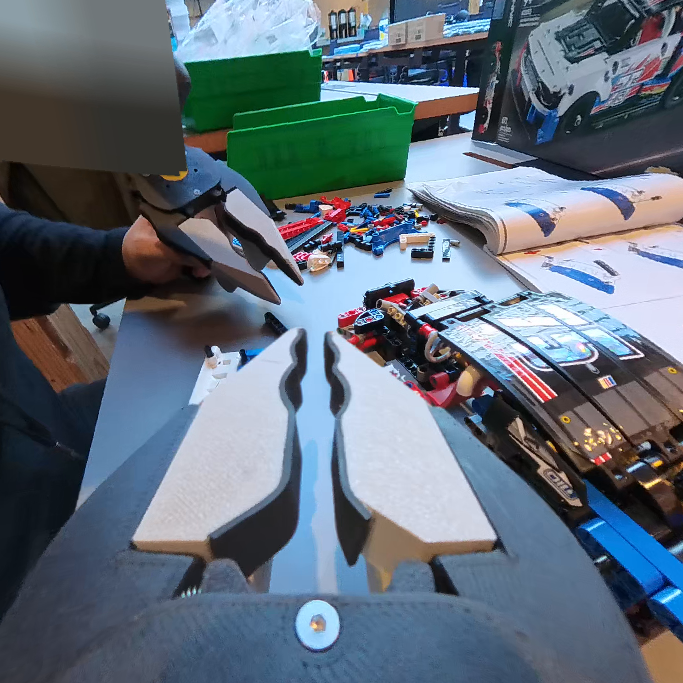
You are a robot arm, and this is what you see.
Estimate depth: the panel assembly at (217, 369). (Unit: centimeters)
The camera is 26.9 centimeters from the panel assembly at (217, 369).

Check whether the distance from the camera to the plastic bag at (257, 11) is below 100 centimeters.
yes

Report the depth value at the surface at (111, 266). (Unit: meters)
Around 0.369 meters.

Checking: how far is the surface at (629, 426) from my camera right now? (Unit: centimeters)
Maybe 14.3 centimeters.

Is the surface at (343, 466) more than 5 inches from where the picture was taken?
no

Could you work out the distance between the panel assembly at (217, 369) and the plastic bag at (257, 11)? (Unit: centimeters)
They're about 76.6 centimeters apart.

